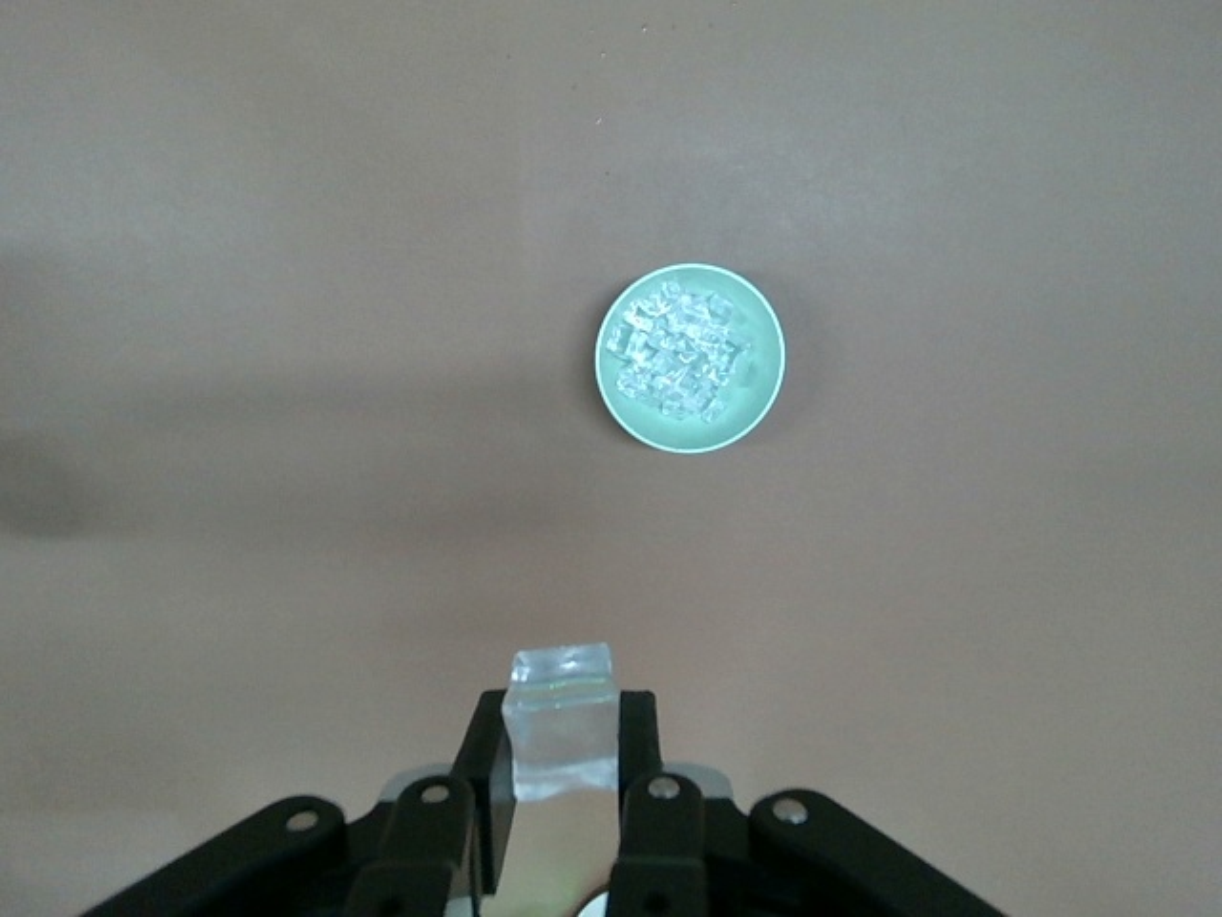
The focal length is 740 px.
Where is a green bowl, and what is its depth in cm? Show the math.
Pixel: (764, 394)
Opposite edges: (594, 359), (785, 359)
Apparent size = 785 - 594 = 191 px
True size ≈ 13.7 cm
Distance = focal length * true size / apparent size = 740 * 13.7 / 191 = 53.1 cm
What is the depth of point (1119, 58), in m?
0.516
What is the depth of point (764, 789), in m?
0.673
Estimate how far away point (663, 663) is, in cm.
64.3
